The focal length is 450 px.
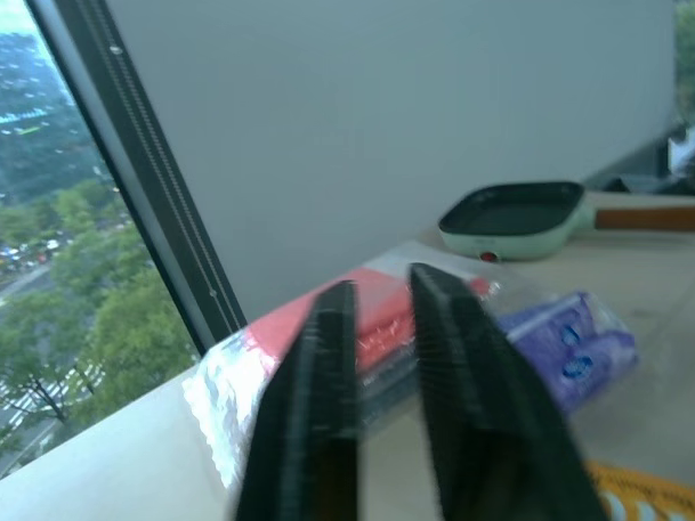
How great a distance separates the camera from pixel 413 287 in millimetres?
93

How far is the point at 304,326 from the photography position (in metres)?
0.078

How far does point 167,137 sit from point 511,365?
0.700 meters

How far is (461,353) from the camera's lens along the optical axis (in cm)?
6.8

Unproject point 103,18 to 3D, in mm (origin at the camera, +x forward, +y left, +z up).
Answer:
(616, 338, 336)

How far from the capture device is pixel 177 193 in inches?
27.91

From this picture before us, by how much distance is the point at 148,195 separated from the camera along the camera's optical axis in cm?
69.1

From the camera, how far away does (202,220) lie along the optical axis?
722mm

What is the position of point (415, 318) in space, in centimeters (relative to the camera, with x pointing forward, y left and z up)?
(8.9, -1.3, -1.2)

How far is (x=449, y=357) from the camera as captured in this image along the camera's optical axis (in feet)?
0.227

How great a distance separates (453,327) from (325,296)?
2.6 centimetres

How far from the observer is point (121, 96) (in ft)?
2.121

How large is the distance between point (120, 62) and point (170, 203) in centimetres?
21.2

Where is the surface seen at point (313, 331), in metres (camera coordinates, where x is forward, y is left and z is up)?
(0.075, 0.006, -0.012)

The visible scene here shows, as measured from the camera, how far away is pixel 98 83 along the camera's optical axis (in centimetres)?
63.5
